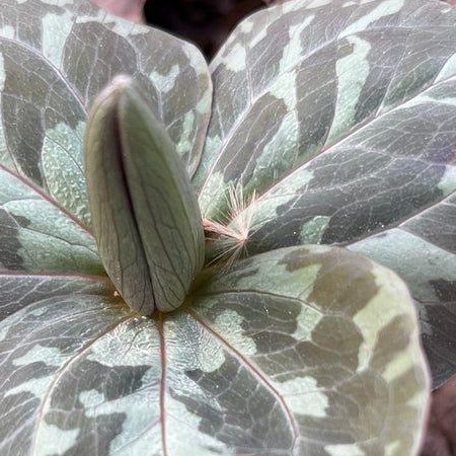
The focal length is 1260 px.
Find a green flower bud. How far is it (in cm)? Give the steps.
Location: (141, 202)
Endpoints: (114, 80), (167, 312)
Size in the image = √((167 − 114)² + (312 − 80)²) = 238 px
True size ≈ 3.4 cm
Distance = focal length × true size / size in the image = 1260 × 3.4 / 238 = 18.0 cm
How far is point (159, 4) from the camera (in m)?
0.284
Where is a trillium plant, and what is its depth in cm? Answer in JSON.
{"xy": [168, 307], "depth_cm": 19.9}
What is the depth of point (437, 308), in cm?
19.2
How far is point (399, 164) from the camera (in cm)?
19.4
